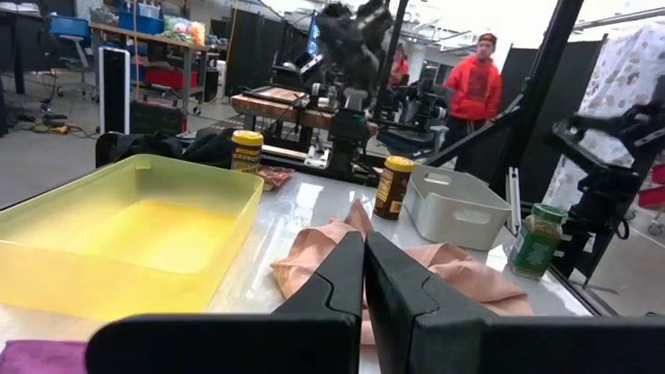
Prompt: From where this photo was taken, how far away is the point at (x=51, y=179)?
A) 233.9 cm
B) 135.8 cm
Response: A) 233.9 cm

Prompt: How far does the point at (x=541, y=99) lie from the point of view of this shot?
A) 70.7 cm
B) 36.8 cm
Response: A) 70.7 cm

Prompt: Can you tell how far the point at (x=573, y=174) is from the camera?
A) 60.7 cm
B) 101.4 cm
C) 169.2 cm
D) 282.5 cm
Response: D) 282.5 cm

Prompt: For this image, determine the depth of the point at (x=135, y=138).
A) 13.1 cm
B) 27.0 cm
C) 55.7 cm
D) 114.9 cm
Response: C) 55.7 cm

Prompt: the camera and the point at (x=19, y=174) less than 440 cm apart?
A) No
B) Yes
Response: B) Yes

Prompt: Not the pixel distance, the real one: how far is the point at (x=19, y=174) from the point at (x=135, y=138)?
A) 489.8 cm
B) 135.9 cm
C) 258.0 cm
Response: C) 258.0 cm

